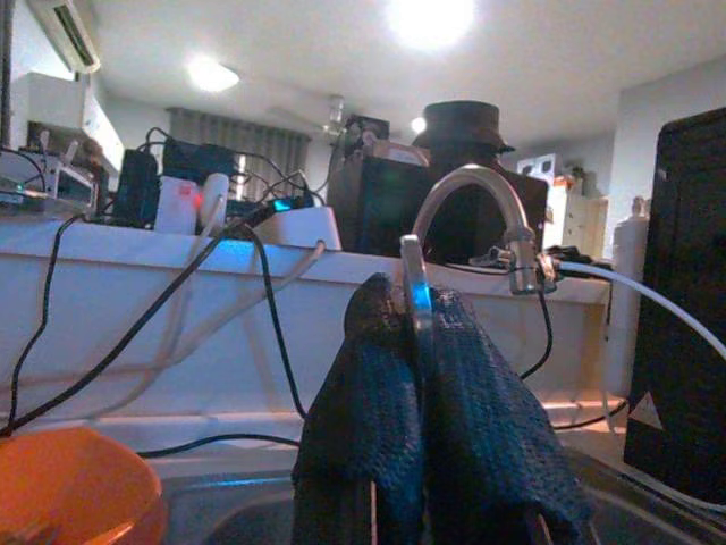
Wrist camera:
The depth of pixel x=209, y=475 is 44.3 cm.
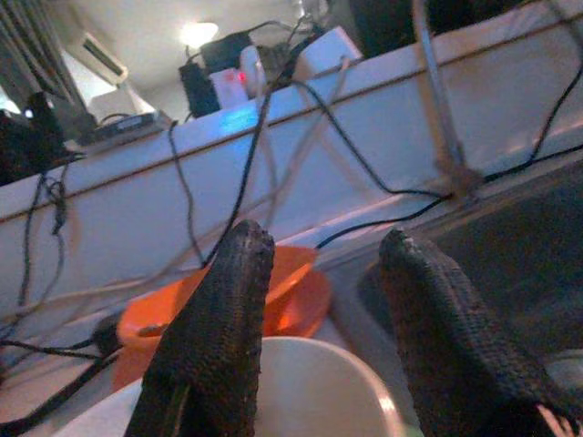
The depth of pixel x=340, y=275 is 42.6 cm.
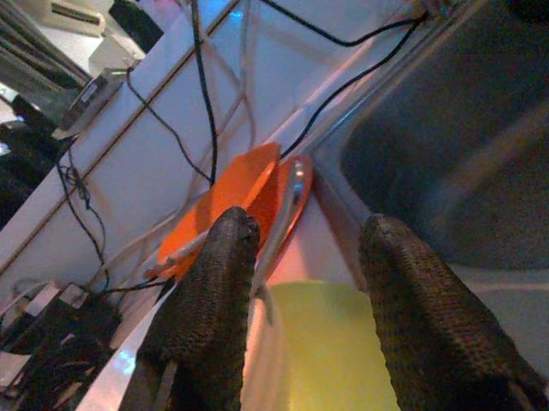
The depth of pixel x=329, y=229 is 28.3 cm.
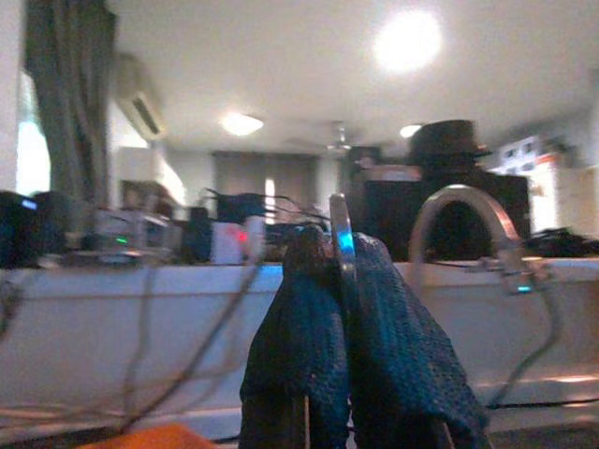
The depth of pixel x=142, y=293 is 48.0 cm.
